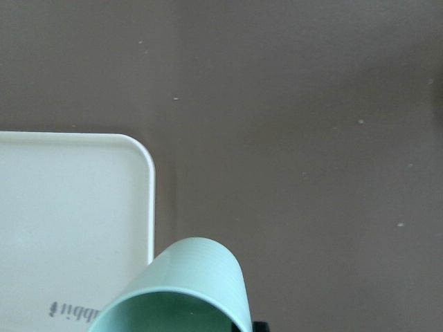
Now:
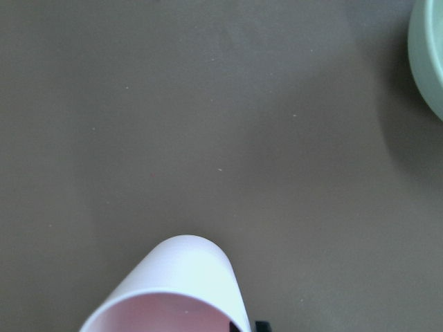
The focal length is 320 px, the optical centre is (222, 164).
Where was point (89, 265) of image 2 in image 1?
[408, 19]
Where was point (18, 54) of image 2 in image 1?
out of view
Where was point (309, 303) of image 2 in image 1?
out of view
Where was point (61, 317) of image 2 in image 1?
[365, 62]
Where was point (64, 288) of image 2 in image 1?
[376, 37]
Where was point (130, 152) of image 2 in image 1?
out of view
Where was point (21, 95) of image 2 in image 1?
out of view
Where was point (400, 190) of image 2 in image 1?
out of view
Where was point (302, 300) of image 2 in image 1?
out of view
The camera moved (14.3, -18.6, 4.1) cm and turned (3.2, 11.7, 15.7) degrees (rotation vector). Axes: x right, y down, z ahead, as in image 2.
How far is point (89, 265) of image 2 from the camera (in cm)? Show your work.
Same point in image 1: (408, 19)
Lens distortion: small
With the camera's turn undone = (408, 19) rotated by (-3.2, -11.7, -15.7) degrees = (288, 18)
Parallax in y = 18 - 265 = -247 px
Pixels from centre = 18 - 164 = -146 px
Depth = (focal length * move down - pixels from centre * move ahead) / parallax = (320 * (-18.6) - (-146) * 4.1) / (-247) = (-5952 - (-598.6)) / (-247) = -5353.4 / (-247) = 21.7 cm
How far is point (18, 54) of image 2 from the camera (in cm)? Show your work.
Same point in image 1: out of view, so can't triangulate
Depth by eye ~ 21.6 cm
